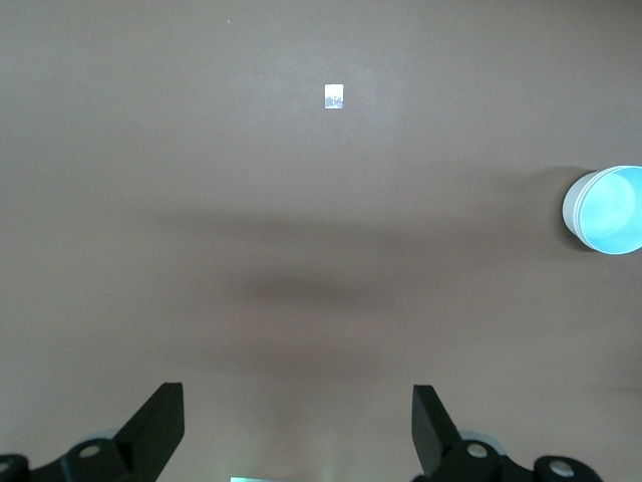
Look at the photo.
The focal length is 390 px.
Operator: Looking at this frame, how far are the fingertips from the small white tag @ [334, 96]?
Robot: I'd put it at 44.2 cm.
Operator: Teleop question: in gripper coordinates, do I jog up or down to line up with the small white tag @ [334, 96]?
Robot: It's up.
